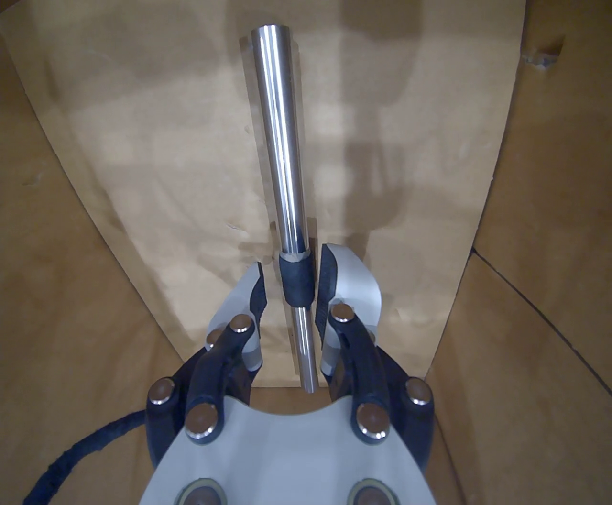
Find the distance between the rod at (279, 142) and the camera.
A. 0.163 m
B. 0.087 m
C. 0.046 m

B

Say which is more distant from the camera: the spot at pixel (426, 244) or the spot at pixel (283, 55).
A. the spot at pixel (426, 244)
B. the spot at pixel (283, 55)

A

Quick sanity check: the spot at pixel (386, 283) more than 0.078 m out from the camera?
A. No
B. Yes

B

